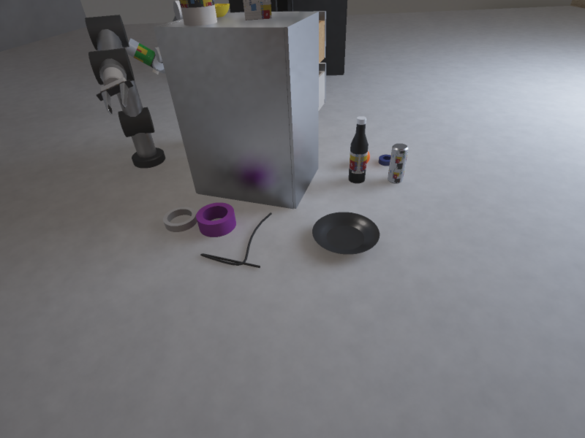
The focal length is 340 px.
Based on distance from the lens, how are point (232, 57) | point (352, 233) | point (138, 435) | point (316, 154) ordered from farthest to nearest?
point (316, 154), point (352, 233), point (232, 57), point (138, 435)

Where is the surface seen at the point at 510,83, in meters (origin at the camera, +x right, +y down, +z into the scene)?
(1.316, -0.818, 2.052)

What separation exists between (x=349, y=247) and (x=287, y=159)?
31.8 centimetres

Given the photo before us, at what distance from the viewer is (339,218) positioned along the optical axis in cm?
103.9

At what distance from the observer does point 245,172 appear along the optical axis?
1.088 metres

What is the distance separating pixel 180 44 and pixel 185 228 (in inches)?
20.25

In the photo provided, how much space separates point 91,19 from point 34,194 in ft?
2.144

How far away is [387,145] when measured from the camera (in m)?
1.456

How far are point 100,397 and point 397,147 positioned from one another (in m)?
1.049

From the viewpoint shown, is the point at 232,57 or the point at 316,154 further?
the point at 316,154

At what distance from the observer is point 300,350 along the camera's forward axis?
2.326 ft

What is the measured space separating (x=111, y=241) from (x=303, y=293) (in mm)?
612

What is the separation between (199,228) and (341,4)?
182.2 cm

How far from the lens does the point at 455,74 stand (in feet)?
7.421

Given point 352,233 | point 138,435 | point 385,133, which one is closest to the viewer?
point 138,435

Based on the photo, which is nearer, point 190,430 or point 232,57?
point 190,430

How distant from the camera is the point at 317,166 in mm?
1307

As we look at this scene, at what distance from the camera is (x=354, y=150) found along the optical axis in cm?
115.3

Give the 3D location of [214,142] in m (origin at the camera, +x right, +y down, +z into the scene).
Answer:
(-0.242, -0.237, 1.057)

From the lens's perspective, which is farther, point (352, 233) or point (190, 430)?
point (352, 233)

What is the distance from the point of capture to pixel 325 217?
40.62 inches

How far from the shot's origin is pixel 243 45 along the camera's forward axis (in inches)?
33.53

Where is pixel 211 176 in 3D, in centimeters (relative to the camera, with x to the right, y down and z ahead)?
(-27.1, -14.4, 114.3)
